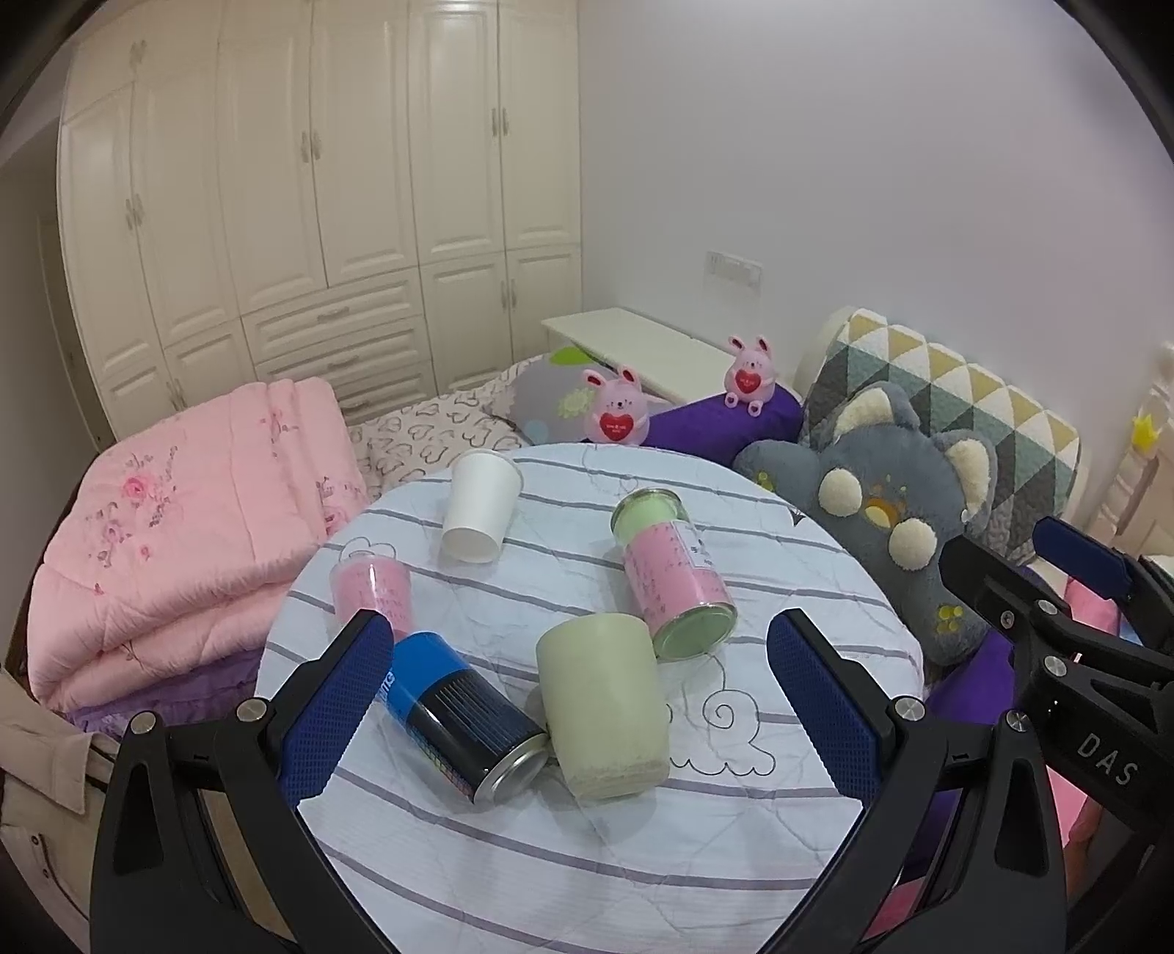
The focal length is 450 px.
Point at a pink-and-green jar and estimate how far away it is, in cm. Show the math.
Position in the image: (671, 580)
Edge pixels: (630, 587), (710, 556)
Apparent size = √((710 - 630)² + (587 - 556)²) = 86 px
Actual size ≈ 6.4 cm
Depth = focal length × actual size / apparent size = 450 × 6.4 / 86 = 33.5 cm
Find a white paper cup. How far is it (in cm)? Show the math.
Position in the image: (480, 510)
Edge pixels: (473, 563), (491, 451)
Apparent size = √((491 - 473)² + (563 - 451)²) = 113 px
Actual size ≈ 10.4 cm
Depth = focal length × actual size / apparent size = 450 × 10.4 / 113 = 41.4 cm
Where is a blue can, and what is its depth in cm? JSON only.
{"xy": [462, 722], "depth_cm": 22.5}
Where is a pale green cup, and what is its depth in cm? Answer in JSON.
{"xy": [602, 707], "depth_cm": 22.9}
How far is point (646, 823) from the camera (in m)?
0.218
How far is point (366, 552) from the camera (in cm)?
40.5
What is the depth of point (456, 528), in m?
0.368
